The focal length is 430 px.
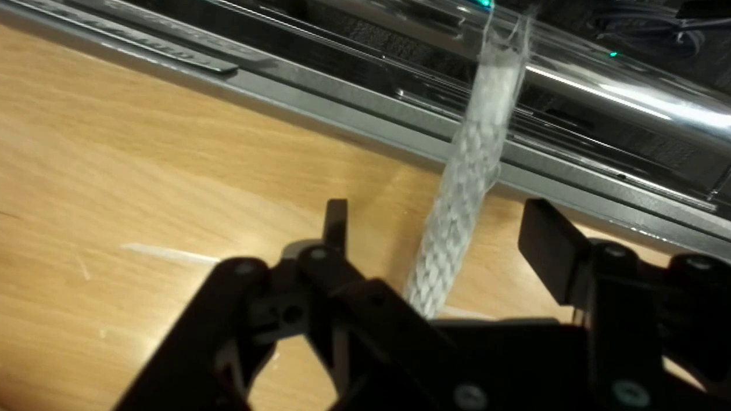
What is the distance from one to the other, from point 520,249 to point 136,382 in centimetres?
13.7

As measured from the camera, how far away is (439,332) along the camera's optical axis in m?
0.08

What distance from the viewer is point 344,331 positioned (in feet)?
0.33

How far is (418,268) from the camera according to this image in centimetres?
16.5

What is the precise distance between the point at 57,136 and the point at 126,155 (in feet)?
0.09

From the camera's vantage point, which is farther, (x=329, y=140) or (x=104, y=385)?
(x=104, y=385)

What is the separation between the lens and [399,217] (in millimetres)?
175

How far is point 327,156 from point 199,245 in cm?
6.8

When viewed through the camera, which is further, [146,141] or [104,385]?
[104,385]

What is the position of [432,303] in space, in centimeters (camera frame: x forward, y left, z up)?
(16.8, -2.6, -3.9)

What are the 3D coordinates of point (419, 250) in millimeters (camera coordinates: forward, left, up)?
(164, -21, -17)

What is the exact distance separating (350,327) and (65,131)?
0.463 feet

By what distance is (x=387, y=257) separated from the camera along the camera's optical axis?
182mm

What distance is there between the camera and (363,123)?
17.7cm

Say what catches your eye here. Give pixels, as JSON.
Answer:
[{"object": "rope", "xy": [454, 206]}]

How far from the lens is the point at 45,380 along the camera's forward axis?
0.21 metres

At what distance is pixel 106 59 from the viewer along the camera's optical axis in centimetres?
15.3
